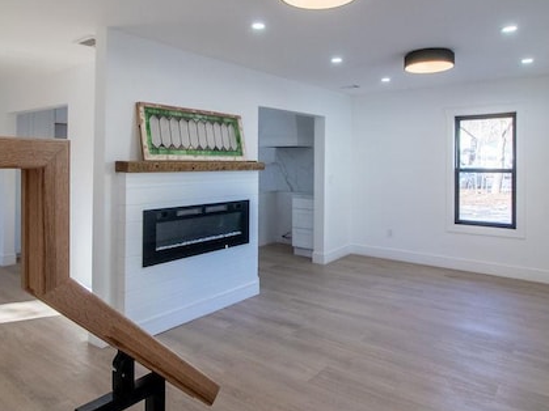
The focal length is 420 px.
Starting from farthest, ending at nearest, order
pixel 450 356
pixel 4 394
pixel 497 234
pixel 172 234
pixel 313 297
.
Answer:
pixel 497 234
pixel 313 297
pixel 172 234
pixel 450 356
pixel 4 394

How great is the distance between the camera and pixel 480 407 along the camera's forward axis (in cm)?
253

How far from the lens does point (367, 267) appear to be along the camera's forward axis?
5.84 meters

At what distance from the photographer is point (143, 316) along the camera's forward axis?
11.8 feet

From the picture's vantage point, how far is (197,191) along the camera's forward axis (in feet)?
13.1

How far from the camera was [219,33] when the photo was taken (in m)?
3.45

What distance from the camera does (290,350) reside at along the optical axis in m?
3.32

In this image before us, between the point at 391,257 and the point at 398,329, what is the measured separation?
2.71 metres

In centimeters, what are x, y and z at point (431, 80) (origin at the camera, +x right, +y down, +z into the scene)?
(205, -163, 535)

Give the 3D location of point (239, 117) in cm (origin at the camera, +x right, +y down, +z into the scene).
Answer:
(-37, -95, 445)

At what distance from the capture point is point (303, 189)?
24.8ft

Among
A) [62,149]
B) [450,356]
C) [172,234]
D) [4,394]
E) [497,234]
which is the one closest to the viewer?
[62,149]

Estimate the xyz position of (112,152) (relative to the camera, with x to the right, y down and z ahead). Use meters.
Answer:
(-1.31, -0.43, 3.41)

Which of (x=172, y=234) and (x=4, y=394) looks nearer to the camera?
(x=4, y=394)

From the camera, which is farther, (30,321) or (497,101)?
(497,101)

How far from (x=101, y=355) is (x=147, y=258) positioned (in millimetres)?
805

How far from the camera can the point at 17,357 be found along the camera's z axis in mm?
3185

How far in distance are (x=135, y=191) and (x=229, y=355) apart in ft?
4.98

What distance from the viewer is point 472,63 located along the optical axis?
14.5ft

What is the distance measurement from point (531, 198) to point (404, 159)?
1.73 metres

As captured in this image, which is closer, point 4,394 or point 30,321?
point 4,394

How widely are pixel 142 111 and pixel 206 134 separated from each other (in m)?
0.71

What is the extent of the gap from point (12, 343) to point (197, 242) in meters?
1.66
